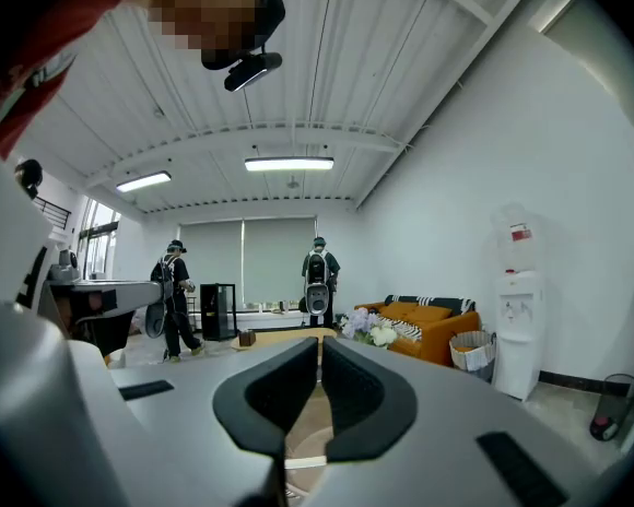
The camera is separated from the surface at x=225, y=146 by 70 in.
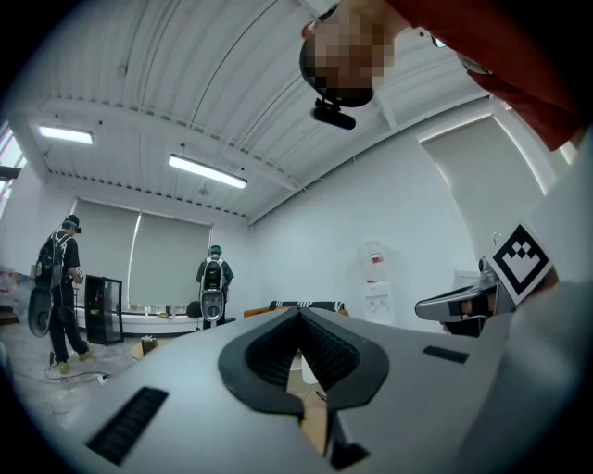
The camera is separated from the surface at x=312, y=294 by 85 in.
